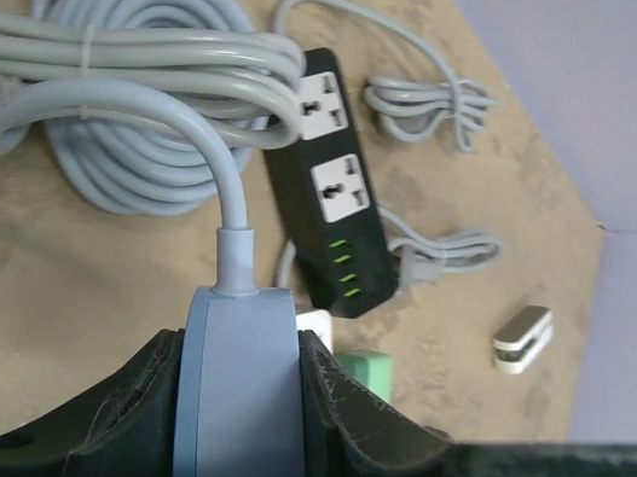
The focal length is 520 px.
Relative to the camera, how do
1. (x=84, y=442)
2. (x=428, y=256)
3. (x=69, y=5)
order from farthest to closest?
(x=428, y=256) > (x=69, y=5) > (x=84, y=442)

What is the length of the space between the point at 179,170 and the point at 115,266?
0.203ft

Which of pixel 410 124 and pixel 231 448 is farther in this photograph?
pixel 410 124

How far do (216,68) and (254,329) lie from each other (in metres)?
0.098

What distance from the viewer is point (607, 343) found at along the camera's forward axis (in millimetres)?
820

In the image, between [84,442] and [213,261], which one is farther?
[213,261]

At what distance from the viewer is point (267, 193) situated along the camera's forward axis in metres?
0.322

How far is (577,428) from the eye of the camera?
79.6 cm

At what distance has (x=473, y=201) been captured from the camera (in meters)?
0.527

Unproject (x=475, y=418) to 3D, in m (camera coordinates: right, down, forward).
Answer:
(0.162, 0.188, 0.551)

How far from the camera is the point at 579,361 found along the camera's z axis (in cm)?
80.3

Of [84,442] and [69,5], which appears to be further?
[69,5]

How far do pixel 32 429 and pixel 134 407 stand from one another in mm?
17

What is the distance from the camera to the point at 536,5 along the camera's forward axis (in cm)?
47.8

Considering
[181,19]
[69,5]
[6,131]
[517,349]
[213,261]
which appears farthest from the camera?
[517,349]

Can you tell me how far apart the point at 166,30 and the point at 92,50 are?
0.082 ft

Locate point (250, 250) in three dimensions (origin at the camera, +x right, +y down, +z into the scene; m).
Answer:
(-0.019, 0.003, 0.143)

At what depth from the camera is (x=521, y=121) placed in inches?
23.83

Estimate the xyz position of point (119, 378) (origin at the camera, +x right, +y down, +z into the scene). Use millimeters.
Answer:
(-39, 28, 98)

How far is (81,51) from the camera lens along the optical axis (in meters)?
0.166

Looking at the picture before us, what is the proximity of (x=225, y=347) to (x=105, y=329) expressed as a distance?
0.152 meters

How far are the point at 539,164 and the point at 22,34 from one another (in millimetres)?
603

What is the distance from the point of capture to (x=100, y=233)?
24.2cm
